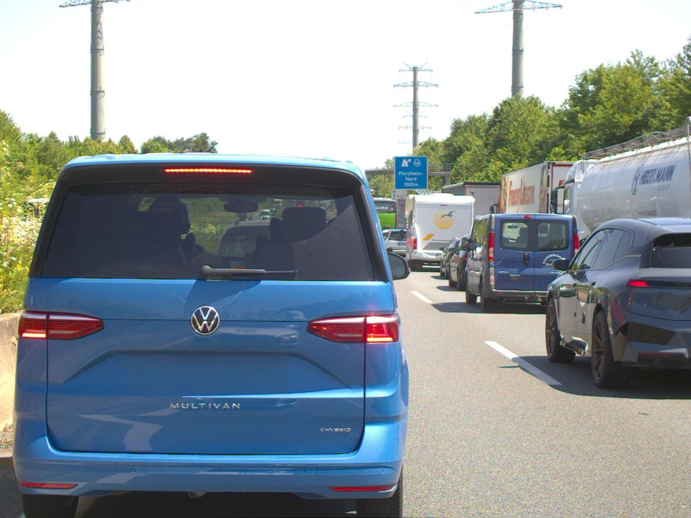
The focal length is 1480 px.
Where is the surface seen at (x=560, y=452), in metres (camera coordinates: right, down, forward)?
(1.50, 1.34, 10.36)

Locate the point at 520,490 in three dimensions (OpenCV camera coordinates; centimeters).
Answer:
(104, 136, 879)

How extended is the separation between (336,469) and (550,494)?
7.60ft

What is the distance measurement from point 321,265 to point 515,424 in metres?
5.35

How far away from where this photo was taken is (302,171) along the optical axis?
664cm

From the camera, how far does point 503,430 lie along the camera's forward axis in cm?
1150

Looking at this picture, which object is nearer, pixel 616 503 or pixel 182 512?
pixel 182 512

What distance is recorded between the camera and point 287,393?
21.9 ft

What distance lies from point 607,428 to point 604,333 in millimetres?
3655

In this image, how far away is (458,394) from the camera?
13.8m

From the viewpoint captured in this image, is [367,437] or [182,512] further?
[182,512]

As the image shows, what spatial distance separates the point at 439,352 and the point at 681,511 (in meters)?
10.6

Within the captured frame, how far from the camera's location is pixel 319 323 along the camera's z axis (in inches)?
262

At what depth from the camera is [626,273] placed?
14613mm

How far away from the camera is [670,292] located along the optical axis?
1347cm

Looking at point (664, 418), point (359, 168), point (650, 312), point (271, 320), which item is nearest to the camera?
point (271, 320)

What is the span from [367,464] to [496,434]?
15.3ft

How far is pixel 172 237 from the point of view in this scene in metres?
7.09

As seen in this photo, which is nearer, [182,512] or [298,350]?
[298,350]

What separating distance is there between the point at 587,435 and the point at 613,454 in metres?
0.95

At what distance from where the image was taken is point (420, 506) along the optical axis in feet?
26.8

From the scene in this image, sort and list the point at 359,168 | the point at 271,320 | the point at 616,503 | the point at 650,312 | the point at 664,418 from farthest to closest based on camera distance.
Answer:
the point at 650,312 > the point at 664,418 > the point at 616,503 > the point at 359,168 > the point at 271,320

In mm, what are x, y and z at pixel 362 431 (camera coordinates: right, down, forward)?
(75, 775, 6678)
